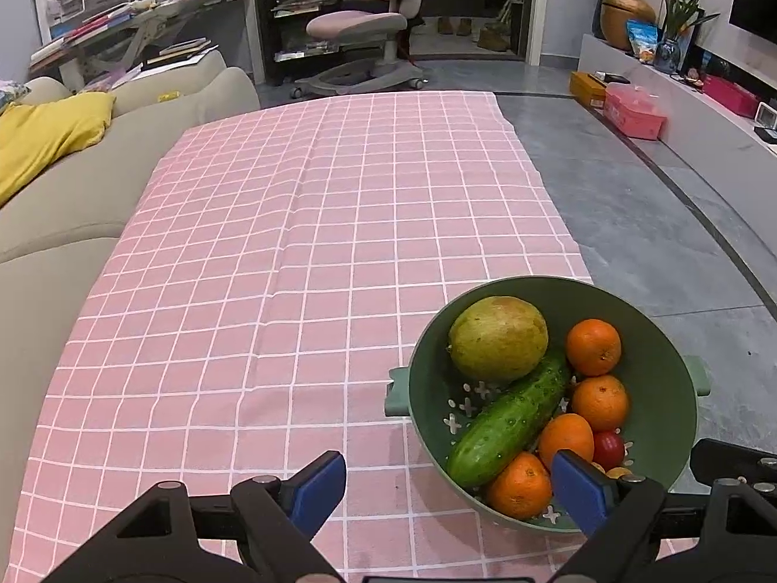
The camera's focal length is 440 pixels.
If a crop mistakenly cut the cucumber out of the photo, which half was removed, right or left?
right
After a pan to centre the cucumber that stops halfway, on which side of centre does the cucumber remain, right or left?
right
